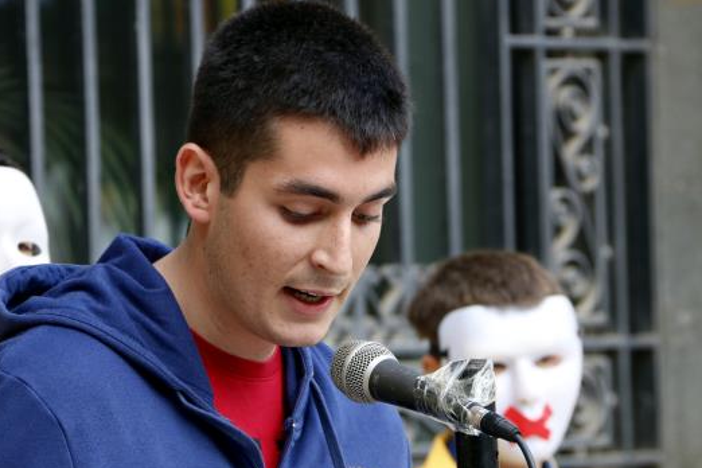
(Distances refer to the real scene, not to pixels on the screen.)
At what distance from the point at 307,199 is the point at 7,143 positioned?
5.99 metres

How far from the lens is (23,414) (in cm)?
455

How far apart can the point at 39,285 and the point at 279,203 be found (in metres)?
0.50

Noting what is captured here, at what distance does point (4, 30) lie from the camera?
10756 millimetres

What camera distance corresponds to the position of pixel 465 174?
12.3m

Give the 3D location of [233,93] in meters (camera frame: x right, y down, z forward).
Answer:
(-0.17, -0.20, 5.05)

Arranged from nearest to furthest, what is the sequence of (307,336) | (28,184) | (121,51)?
(307,336)
(28,184)
(121,51)

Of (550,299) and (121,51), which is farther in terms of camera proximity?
(121,51)

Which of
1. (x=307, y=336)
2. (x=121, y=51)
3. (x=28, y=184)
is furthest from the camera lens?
(x=121, y=51)

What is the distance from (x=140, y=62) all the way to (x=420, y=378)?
263 inches

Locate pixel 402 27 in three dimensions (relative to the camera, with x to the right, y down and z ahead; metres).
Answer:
(0.17, -0.70, 11.76)

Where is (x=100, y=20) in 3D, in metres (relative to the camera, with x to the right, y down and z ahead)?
(-0.80, -0.68, 11.08)

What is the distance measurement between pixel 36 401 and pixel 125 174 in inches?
263

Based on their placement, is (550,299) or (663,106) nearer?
(550,299)

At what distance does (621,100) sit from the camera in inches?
498

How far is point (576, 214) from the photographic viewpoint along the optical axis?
489 inches

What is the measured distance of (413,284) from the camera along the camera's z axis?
11.7 m

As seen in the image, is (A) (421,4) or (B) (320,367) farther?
(A) (421,4)

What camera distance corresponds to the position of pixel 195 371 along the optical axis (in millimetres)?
5006

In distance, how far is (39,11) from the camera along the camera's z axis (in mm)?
10882

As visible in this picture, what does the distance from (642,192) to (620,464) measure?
993 millimetres

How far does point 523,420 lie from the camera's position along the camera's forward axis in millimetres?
8371

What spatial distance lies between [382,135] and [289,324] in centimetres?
31
